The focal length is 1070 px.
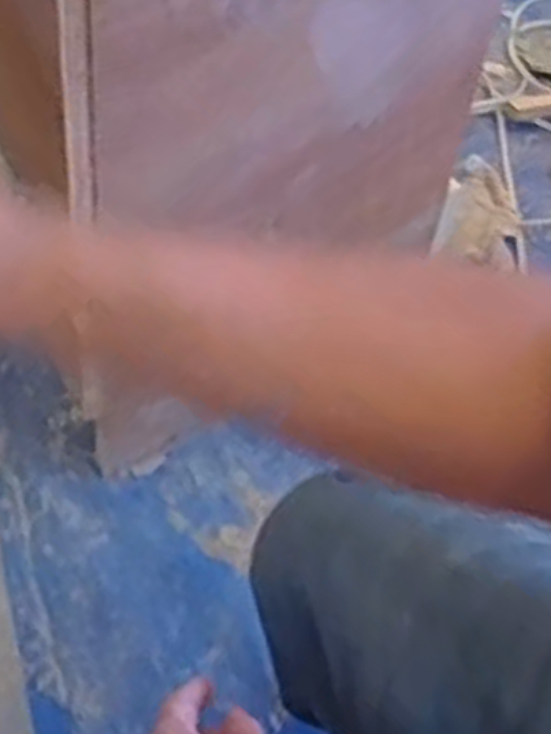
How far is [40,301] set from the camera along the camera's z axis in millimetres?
371

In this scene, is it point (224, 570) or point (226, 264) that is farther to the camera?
point (224, 570)

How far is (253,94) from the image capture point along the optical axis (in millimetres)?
733

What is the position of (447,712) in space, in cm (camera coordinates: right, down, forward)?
(9.2, 18.0, 61.0)

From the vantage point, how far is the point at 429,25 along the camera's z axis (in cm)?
77.5

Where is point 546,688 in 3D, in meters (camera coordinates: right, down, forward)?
(0.145, 0.168, 0.610)

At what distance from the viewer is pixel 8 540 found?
3.277 feet

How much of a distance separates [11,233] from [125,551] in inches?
26.37

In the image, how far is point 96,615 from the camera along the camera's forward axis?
3.154ft

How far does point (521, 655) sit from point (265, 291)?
1.067 feet

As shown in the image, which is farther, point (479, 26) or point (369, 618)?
point (479, 26)

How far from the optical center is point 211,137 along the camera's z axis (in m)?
0.739

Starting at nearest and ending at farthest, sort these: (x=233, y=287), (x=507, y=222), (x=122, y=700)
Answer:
(x=233, y=287), (x=122, y=700), (x=507, y=222)

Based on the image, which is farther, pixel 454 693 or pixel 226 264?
pixel 454 693

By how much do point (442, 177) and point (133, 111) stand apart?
38.2 centimetres

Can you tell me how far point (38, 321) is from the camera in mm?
372

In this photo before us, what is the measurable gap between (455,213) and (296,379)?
90.1 centimetres

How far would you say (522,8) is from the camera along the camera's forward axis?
1598 millimetres

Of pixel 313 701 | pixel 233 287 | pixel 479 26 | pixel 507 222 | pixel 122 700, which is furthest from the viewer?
pixel 507 222

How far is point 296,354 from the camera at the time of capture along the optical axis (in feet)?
1.271

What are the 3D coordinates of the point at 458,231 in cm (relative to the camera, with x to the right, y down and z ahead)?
(21.3, -15.7, 123.4)

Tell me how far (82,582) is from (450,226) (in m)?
0.555

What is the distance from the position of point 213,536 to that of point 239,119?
42.1cm
